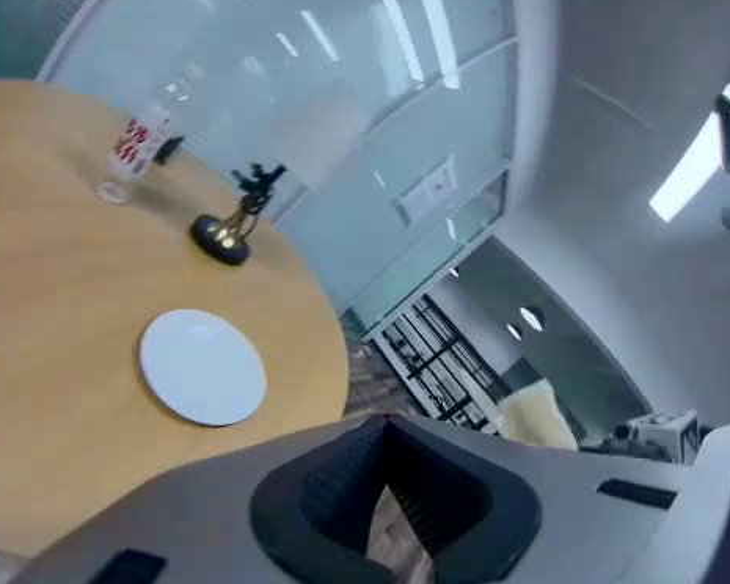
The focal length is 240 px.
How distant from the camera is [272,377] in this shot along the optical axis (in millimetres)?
324

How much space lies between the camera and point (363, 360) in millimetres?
2513

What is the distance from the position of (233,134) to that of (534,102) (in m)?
2.099

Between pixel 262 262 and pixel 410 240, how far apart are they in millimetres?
1545

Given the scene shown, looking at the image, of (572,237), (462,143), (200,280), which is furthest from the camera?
(572,237)

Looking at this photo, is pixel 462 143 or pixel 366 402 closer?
pixel 462 143

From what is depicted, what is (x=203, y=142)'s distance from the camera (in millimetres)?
685

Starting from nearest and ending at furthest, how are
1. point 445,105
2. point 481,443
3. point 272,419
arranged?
point 481,443, point 272,419, point 445,105

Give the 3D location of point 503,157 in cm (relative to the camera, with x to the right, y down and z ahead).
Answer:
(120.4, -120.6, 174.6)

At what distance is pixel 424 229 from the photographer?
1925mm

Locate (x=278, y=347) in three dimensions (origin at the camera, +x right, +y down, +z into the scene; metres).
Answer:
(-0.146, 0.093, 0.385)

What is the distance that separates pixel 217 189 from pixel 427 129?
3.733ft

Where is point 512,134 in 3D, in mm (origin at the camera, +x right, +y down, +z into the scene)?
(1192, -1319, 1539)

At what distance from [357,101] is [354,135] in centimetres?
5.9

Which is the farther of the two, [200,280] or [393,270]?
[393,270]

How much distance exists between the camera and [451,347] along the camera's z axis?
287.9cm

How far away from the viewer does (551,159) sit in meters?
1.907

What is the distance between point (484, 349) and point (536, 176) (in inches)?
90.86

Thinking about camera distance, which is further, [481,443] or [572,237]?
[572,237]

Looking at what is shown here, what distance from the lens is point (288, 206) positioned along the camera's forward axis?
3.565ft

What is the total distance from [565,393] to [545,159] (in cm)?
291.1

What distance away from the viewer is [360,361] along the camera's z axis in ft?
7.957

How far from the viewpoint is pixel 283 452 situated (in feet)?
0.231
